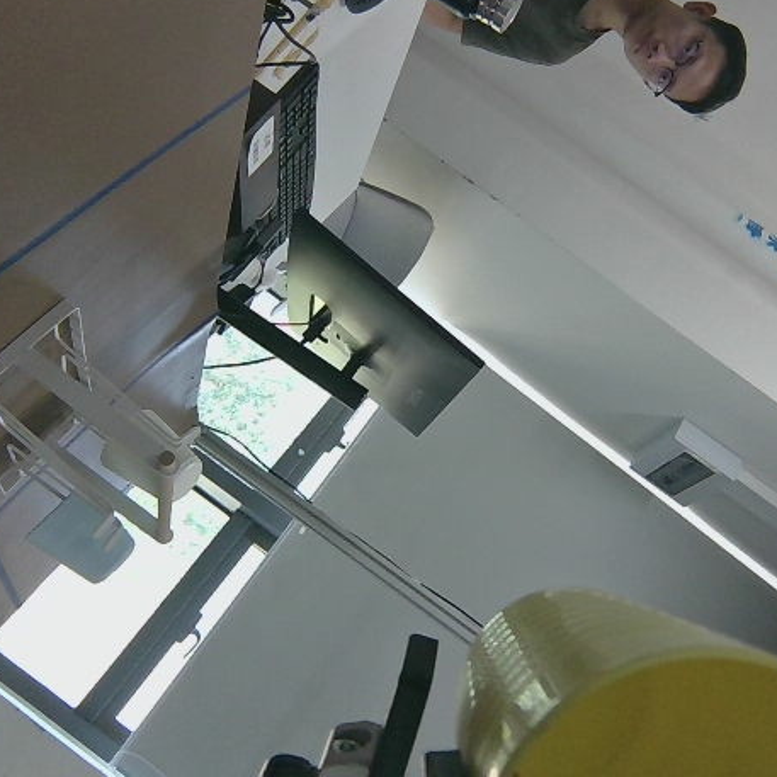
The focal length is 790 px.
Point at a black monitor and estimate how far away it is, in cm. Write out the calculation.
Pixel: (368, 327)
Edges: (288, 262), (450, 400)
Span in the image = sqrt((450 - 288)^2 + (400 - 262)^2) = 213 px
Physical span: about 31.2 cm
Distance from the camera = focal length * physical span / span in the image = 790 * 31.2 / 213 = 115.7 cm
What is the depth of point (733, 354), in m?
2.36
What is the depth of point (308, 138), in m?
1.26
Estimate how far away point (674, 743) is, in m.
0.18
